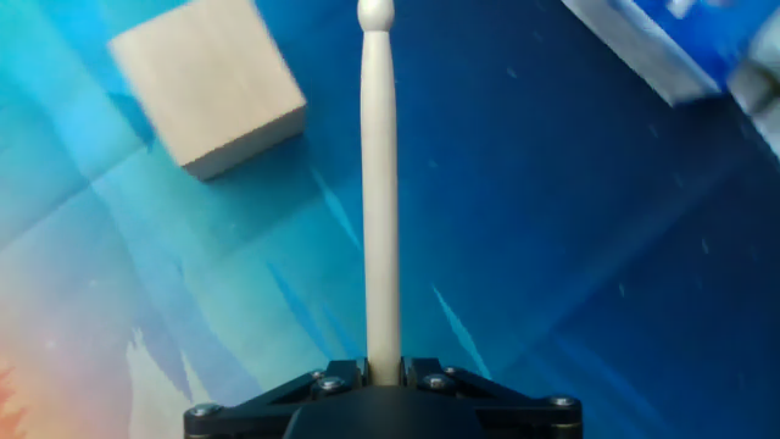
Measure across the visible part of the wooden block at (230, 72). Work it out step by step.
Actual size ≈ 6.1 cm
Endpoints: (147, 116), (277, 48)
Apparent size = √((277 - 147)² + (116 - 48)²) = 147 px
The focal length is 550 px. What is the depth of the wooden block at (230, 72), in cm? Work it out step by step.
Distance from the camera = focal length × actual size / apparent size = 550 × 6.1 / 147 = 22.8 cm
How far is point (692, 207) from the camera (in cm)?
32.1
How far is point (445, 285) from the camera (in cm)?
30.6
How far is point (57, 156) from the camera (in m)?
0.283
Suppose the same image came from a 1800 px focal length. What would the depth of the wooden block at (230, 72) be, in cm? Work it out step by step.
Distance from the camera = focal length × actual size / apparent size = 1800 × 6.1 / 147 = 74.7 cm
